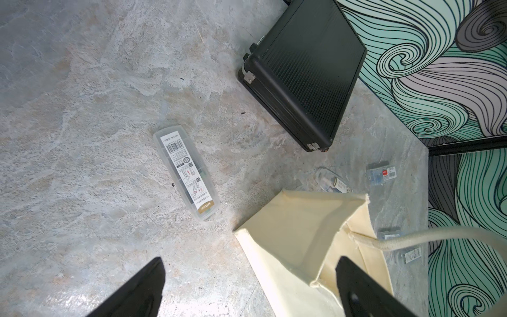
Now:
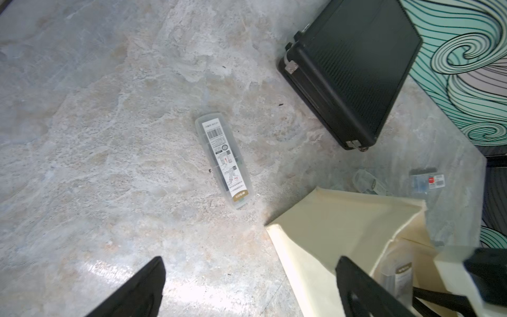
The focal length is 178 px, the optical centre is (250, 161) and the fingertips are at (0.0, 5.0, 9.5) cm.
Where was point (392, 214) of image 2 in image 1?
[342, 208]
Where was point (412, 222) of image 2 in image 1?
[356, 214]
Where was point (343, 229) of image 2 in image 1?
[302, 229]
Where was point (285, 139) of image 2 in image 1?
[249, 146]
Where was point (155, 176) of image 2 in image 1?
[111, 196]
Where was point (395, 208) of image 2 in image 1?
[344, 203]
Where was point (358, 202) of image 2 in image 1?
[316, 200]
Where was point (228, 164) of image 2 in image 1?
[191, 176]
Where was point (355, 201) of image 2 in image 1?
[314, 199]
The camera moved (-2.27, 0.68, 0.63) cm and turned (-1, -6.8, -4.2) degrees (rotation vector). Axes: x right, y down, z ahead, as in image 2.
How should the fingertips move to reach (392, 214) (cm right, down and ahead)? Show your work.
Match in image 1: (342, 208)
Lens distortion: small
With the camera's turn undone = (342, 208) rotated by (1, 6.8, 4.2) degrees = (366, 216)
Disparity in x = 366 − 392 = -26 px
Pixels from centre = 366 − 250 = 116 px
Depth = (focal length × move right − pixels from centre × move ahead) / disparity = (178 × (-2.27) − 116 × 0.63) / (-26) = (-404.06 − 73.08) / (-26) = -477.14 / (-26) = 18.4 cm
Right of the camera ≈ 14.8 cm
Down from the camera ≈ 5.1 cm
Offset = (right, down, depth) − fingertips = (14.8, 5.1, 18.4) − (0.0, 5.0, 9.5) = (14.8, 0.1, 8.9) cm
Between the fingers? no
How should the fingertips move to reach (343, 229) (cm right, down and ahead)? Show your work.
Match in image 1: (302, 229)
Lens distortion: small
With the camera's turn undone = (302, 229) rotated by (1, 6.8, 4.2) degrees = (320, 233)
Disparity in x = 320 − 343 = -23 px
Pixels from centre = 320 − 250 = 70 px
Depth = (focal length × move right − pixels from centre × move ahead) / disparity = (178 × (-2.27) − 70 × 0.63) / (-23) = (-404.06 − 44.1) / (-23) = -448.16 / (-23) = 19.5 cm
Right of the camera ≈ 10.2 cm
Down from the camera ≈ 6.9 cm
Offset = (right, down, depth) − fingertips = (10.2, 6.9, 19.5) − (0.0, 5.0, 9.5) = (10.2, 1.9, 10.0) cm
Between the fingers? no
